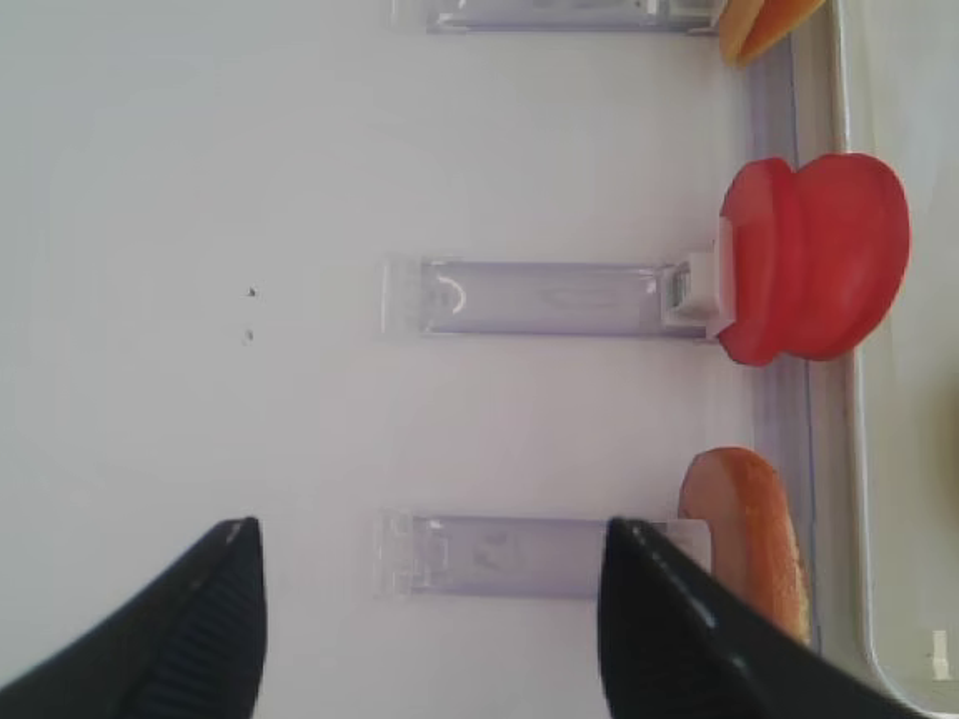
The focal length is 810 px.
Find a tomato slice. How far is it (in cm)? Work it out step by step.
Location: (761, 207)
Opposite edges: (761, 363), (764, 160)
Apparent span = sqrt((764 - 761)^2 + (363 - 160)^2) = 203 px
True span ≈ 7.5 cm
Distance from the camera = focal length * true span / apparent span = 810 * 7.5 / 203 = 29.9 cm
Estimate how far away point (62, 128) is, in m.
0.386
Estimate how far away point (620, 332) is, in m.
0.365
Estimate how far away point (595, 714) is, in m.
0.341
